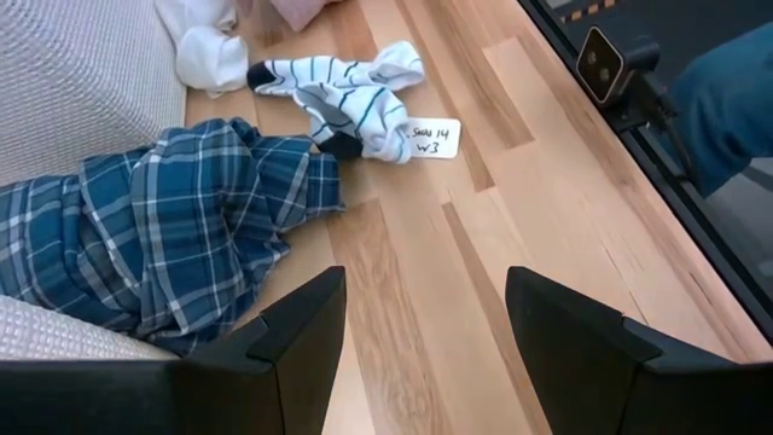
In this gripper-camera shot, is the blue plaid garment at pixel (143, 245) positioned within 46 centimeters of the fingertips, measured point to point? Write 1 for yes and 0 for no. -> 1
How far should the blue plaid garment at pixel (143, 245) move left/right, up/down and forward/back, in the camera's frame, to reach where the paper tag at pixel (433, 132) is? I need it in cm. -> 17.8 centimeters to the right; 8.9 centimeters up; 10.6 centimeters forward
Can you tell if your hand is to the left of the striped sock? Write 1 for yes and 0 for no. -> 0
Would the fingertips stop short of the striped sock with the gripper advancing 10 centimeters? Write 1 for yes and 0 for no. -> 1
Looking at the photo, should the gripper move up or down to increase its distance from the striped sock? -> Down
